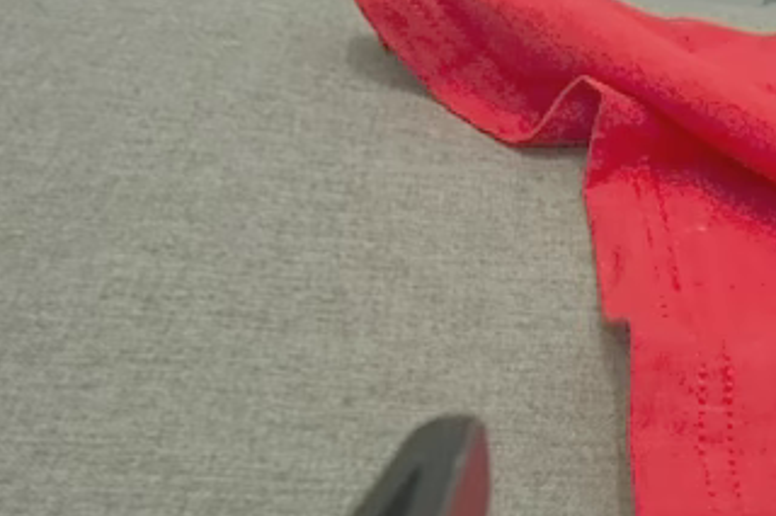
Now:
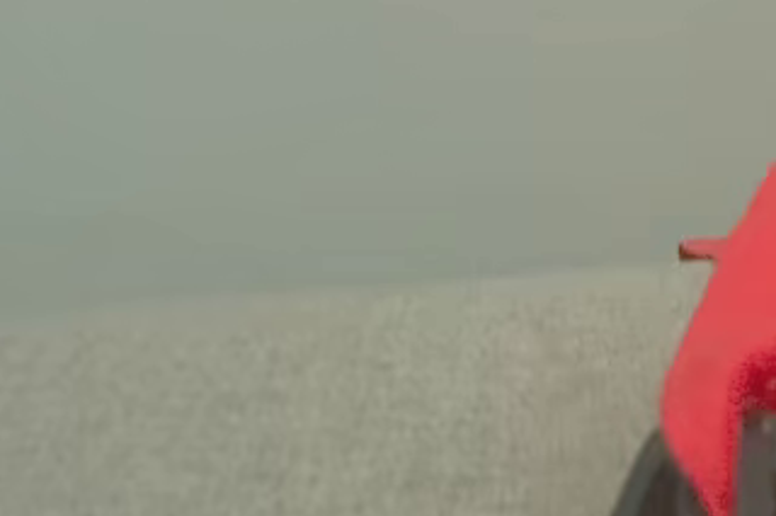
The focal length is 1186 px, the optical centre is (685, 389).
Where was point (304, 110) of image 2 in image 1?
out of view
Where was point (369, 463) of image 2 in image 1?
out of view
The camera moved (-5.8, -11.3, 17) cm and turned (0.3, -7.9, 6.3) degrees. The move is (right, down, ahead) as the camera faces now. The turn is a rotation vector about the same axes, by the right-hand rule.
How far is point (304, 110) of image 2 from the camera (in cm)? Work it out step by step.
Match in image 1: out of view, so can't triangulate
Depth ≈ 49.3 cm
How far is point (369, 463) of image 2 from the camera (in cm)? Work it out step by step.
Match in image 1: out of view, so can't triangulate
Depth ≈ 18.1 cm
